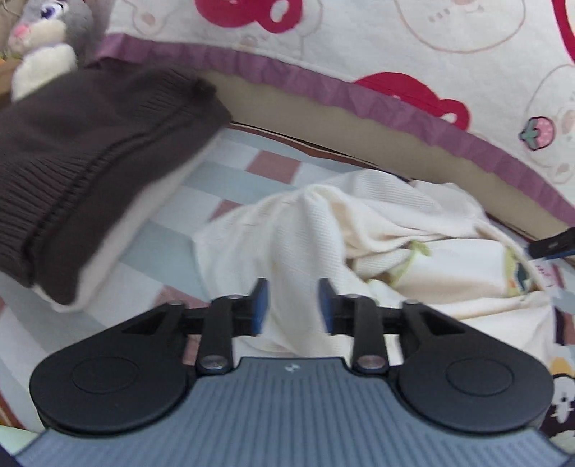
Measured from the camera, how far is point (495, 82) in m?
0.259

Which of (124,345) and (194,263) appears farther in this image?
(194,263)

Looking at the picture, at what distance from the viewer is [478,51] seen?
0.795ft

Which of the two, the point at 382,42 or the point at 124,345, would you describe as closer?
the point at 124,345

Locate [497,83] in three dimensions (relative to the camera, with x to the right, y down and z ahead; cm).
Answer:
(30.0, -21.2, 25.9)

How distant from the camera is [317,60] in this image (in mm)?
333

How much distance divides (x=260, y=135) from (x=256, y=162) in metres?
0.083

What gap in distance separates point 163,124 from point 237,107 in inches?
8.03

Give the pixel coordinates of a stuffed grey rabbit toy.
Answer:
[47,39]

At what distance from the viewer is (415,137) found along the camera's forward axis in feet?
1.200

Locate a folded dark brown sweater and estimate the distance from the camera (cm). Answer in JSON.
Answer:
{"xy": [82, 154], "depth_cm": 16.6}

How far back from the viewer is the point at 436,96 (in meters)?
0.312

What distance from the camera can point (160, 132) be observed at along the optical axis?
0.786 feet

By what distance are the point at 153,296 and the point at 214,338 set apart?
18.5 cm

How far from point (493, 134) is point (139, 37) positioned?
590 millimetres

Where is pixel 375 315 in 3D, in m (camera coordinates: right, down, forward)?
(0.029, 0.030, 0.087)

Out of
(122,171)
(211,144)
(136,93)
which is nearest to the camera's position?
(122,171)

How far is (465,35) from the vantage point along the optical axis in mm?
235

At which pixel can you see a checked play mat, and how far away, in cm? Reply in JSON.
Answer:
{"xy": [230, 169], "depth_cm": 35.8}

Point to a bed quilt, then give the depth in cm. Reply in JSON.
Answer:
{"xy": [412, 42], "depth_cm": 27.3}

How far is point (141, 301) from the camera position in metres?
0.214
